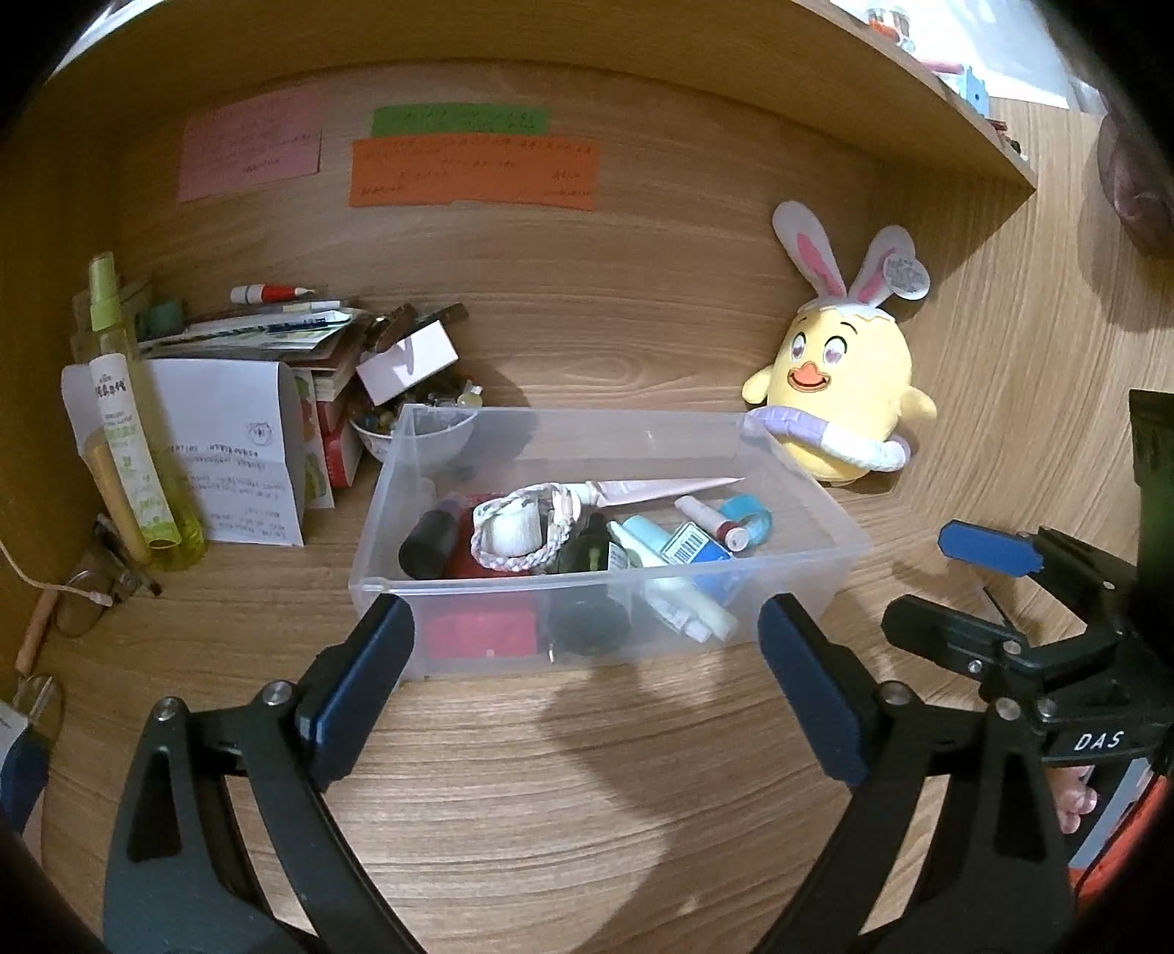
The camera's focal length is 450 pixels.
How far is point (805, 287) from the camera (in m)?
0.419
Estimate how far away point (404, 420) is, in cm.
26.3
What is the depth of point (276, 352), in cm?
21.5
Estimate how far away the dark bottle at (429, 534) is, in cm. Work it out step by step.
True span ≈ 2.5 cm
Edges: (413, 527), (456, 546)
Span in pixels = √((456 - 413)² + (546 - 527)²) = 47 px
Distance = focal length × true span / span in pixels = 450 × 2.5 / 47 = 23.9 cm
